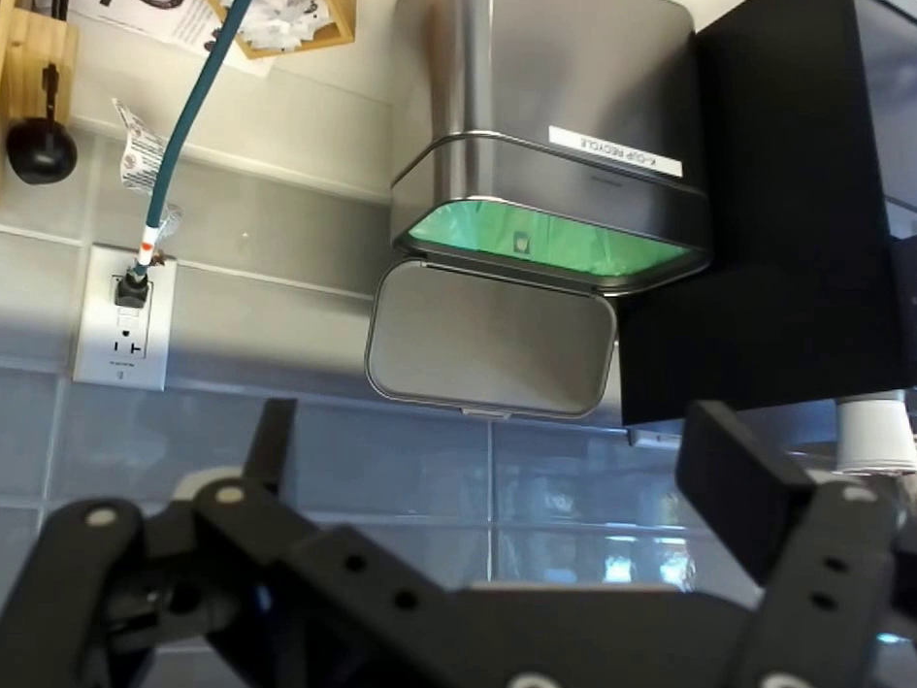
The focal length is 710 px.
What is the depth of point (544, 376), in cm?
62.3
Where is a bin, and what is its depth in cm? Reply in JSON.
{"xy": [602, 73], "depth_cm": 52.6}
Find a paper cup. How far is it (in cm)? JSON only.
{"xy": [875, 436], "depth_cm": 46.8}
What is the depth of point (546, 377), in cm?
62.4
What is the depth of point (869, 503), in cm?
11.4
